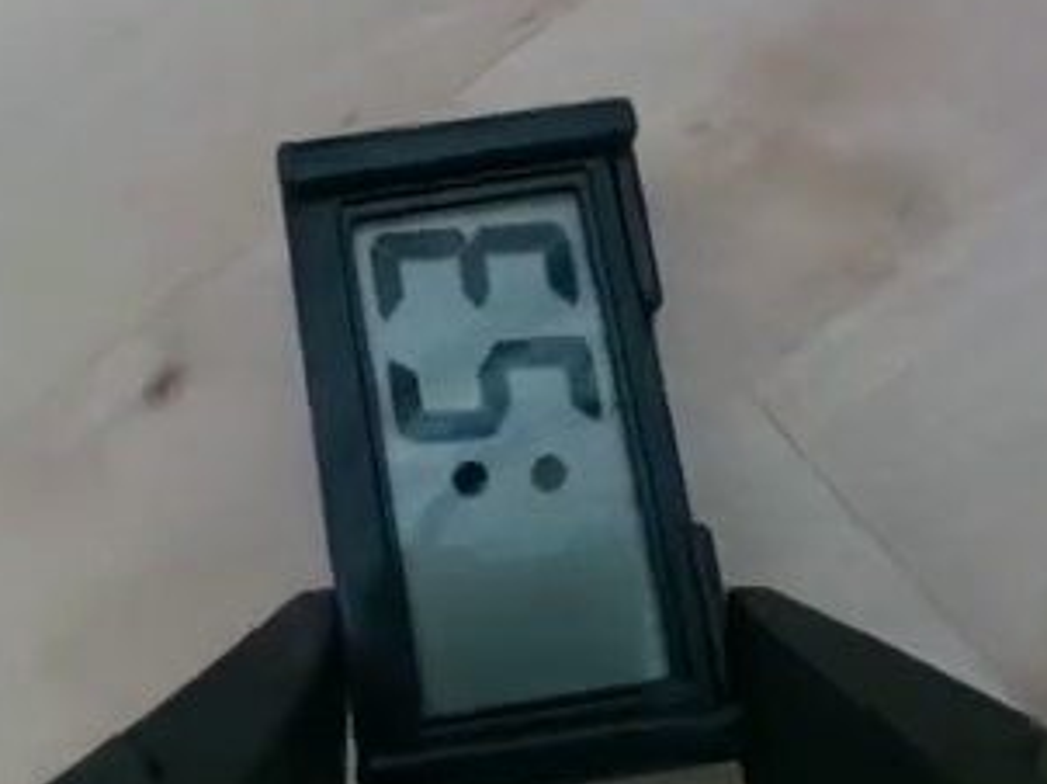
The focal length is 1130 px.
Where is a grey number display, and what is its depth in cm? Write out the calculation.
Pixel: (507, 456)
Endpoints: (319, 481), (669, 431)
Size in pixels = sqrt((669 - 319)^2 + (481 - 431)^2) = 354 px
Actual size: about 3.2 cm
Distance = focal length * actual size / size in pixels = 1130 * 3.2 / 354 = 10.2 cm
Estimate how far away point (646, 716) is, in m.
0.095
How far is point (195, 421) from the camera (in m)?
0.120
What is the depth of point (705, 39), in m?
0.120
